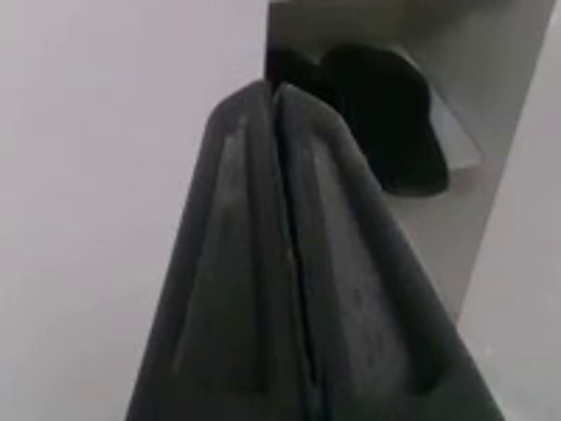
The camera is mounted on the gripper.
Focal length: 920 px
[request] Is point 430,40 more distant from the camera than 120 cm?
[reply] nope
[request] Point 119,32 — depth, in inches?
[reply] That's 21.7 in.
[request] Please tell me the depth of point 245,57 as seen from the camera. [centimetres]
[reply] Depth: 59.3 cm.
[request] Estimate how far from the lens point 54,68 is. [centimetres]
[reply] Approximately 55.4 cm.
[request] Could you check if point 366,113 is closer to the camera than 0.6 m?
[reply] nope
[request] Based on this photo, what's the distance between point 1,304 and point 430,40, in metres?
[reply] 0.470 m or so.
